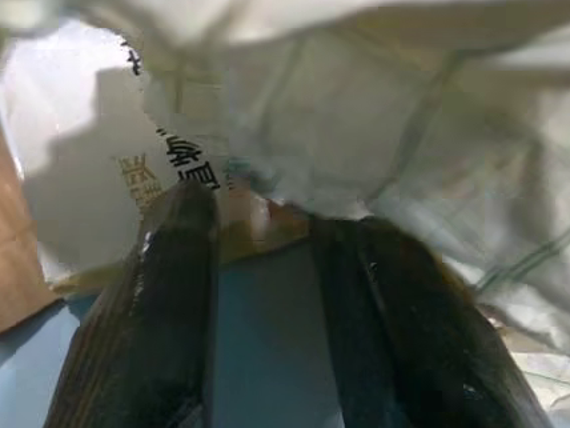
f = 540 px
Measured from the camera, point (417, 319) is 0.068 metres away.
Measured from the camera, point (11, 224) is 0.111 metres away.
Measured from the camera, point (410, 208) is 0.069 metres away.
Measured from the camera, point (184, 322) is 0.063 metres away.
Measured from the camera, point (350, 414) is 0.077 metres away.
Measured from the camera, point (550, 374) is 0.096 metres away.
